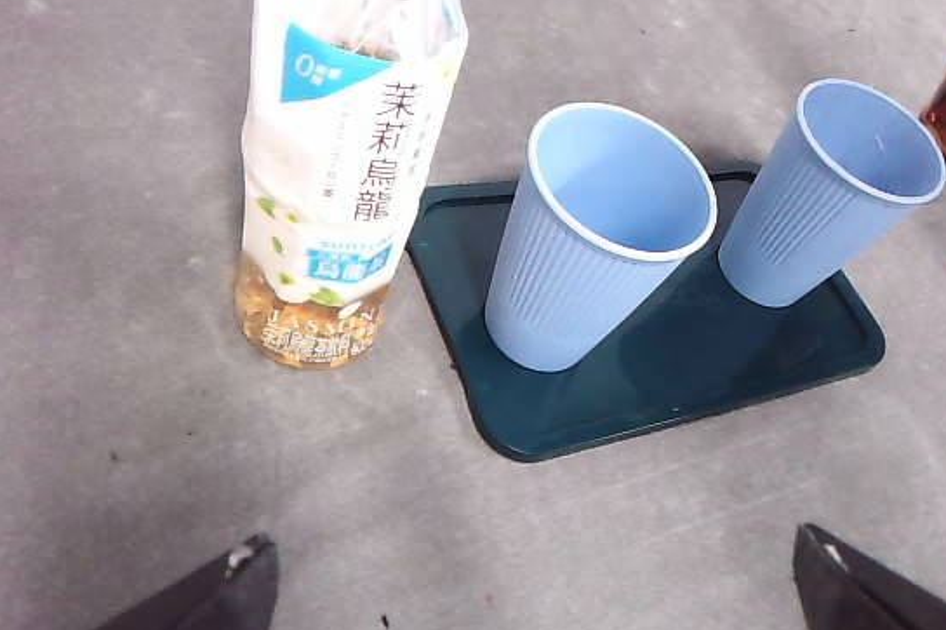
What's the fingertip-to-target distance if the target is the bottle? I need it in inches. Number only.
7
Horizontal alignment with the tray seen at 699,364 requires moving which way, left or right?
right
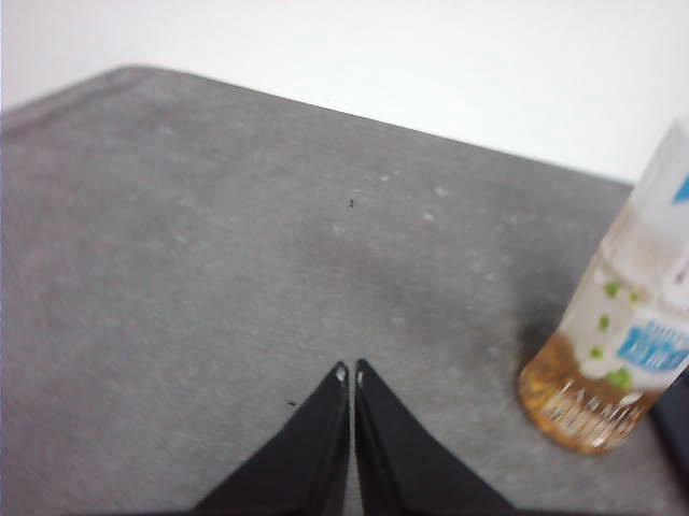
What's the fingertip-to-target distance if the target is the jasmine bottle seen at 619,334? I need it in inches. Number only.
7
